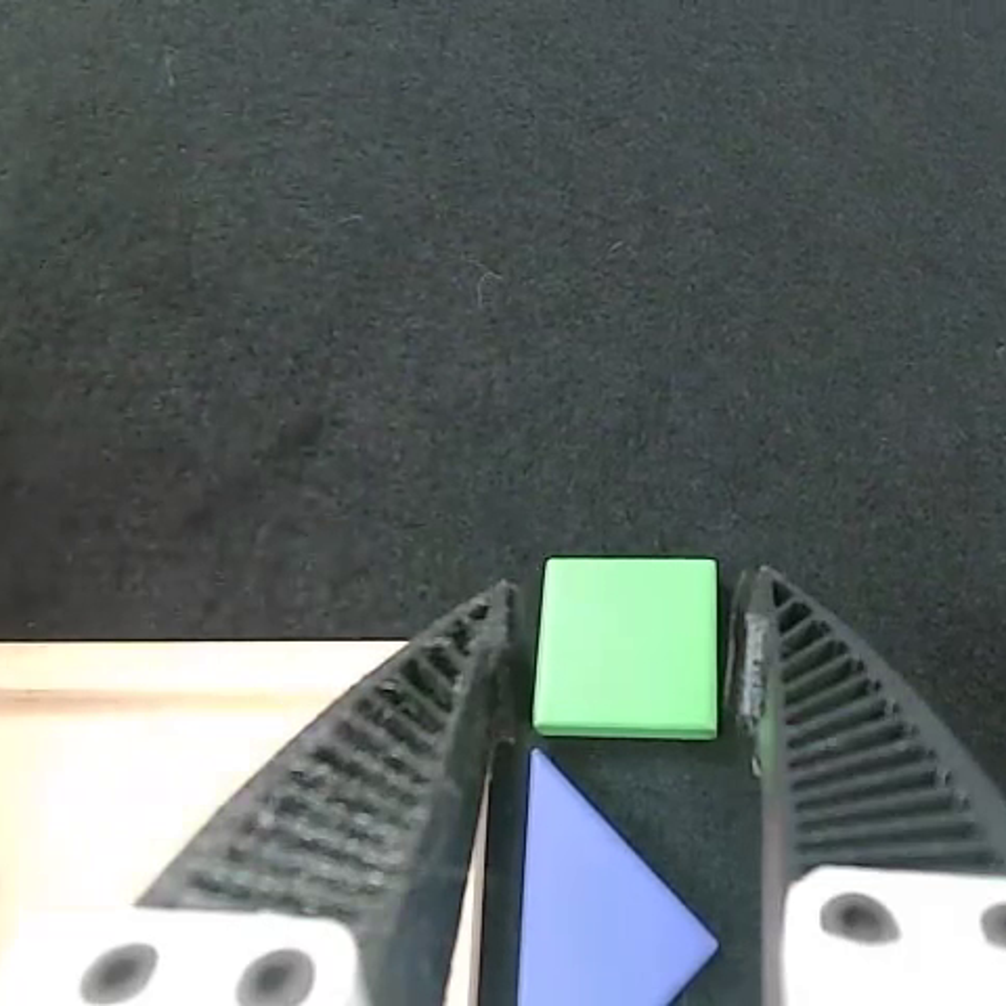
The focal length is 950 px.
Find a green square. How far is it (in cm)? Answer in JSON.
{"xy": [625, 646], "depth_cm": 18.6}
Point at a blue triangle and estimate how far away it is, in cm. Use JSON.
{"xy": [598, 900], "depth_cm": 17.1}
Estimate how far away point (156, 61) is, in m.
0.285
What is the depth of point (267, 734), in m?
0.191
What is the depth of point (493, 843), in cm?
18.3
